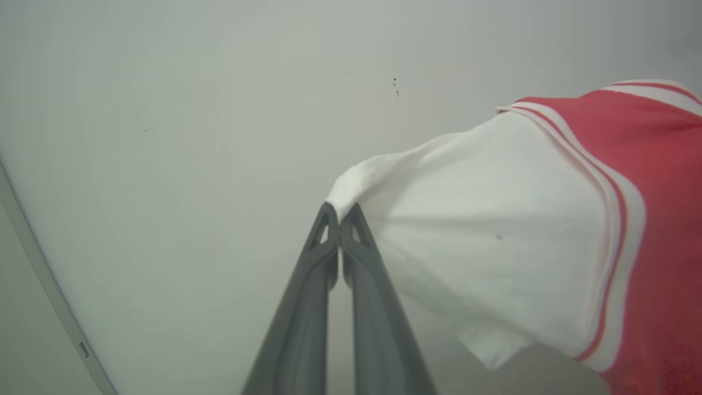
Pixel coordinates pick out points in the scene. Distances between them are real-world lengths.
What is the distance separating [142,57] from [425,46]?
0.549 meters

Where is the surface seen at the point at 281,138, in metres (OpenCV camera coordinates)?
(-0.137, -0.103, 0.535)

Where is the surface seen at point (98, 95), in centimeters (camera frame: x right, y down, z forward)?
(-47.9, -18.1, 48.8)

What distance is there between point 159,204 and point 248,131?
0.786 ft

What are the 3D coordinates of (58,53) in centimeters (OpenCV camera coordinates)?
(-55.8, -26.2, 47.4)

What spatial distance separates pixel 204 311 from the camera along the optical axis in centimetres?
57.7

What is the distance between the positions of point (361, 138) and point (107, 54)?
1.683 ft

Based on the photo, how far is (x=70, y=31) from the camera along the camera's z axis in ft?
1.521

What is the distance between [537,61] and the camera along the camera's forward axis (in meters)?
0.531

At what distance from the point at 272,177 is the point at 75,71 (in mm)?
420

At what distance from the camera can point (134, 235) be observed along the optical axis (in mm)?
551

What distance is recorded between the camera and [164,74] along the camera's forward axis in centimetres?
50.8

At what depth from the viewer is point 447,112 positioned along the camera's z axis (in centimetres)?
54.0

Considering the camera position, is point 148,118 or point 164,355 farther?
point 164,355

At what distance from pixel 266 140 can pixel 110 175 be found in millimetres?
331

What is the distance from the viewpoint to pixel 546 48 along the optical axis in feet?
1.731

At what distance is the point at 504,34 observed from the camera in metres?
0.522

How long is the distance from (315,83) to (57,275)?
708 mm

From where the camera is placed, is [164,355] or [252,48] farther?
[164,355]

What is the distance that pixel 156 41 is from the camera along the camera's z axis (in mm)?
499
